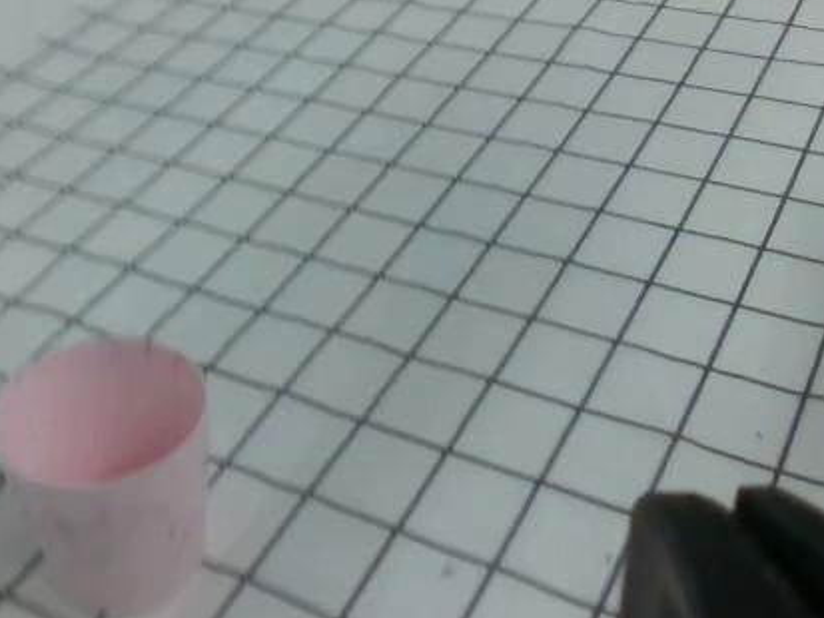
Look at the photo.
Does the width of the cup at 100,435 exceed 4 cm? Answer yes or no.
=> Yes
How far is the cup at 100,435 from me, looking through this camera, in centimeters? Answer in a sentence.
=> The cup at 100,435 sits about 46.6 cm away.
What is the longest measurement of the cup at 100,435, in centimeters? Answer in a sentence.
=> My estimate is 10.5 cm.
